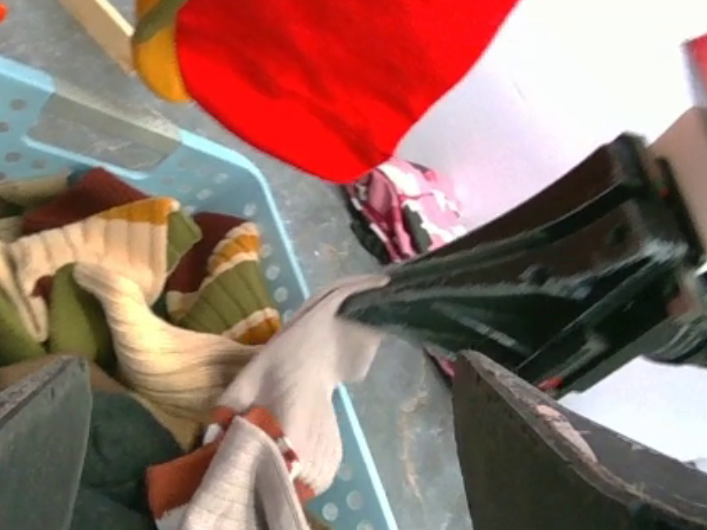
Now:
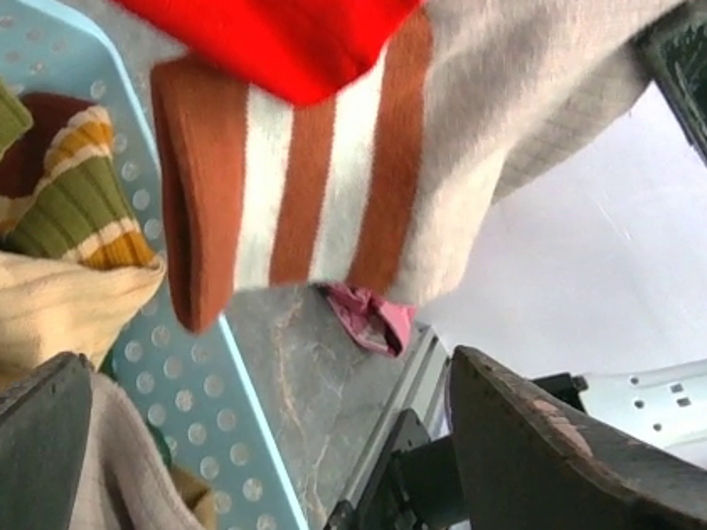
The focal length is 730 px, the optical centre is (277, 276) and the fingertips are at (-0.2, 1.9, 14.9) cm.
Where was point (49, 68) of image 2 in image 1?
[214, 194]
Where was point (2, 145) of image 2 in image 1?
[179, 253]
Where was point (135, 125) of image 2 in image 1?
[277, 236]
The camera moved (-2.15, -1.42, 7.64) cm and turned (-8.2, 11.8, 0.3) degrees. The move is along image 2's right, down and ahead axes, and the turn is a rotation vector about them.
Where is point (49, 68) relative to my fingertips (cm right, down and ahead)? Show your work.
Match in image 1: (214, 194)
Lens distortion: small, but the parallax is too slight for a reliable depth
Depth ≈ 33.4 cm
Right of the camera = (x − centre x) × depth / focal length = (49 − 277) × 33.4 / 730 = -10.4 cm
Down from the camera = (y − centre y) × depth / focal length = (68 − 276) × 33.4 / 730 = -9.5 cm
Offset = (right, down, depth) − fingertips = (-10.4, -9.5, 33.4) − (-0.2, 1.9, 14.9) = (-10.2, -11.4, 18.5) cm
Between the fingers? no
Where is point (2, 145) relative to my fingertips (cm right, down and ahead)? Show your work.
Match in image 1: (179, 253)
Lens distortion: small, but the parallax is too slight for a reliable depth
Depth ≈ 27.7 cm
Right of the camera = (x − centre x) × depth / focal length = (2 − 277) × 27.7 / 730 = -10.4 cm
Down from the camera = (y − centre y) × depth / focal length = (145 − 276) × 27.7 / 730 = -5.0 cm
Offset = (right, down, depth) − fingertips = (-10.4, -5.0, 27.7) − (-0.2, 1.9, 14.9) = (-10.2, -6.9, 12.8) cm
Between the fingers? no
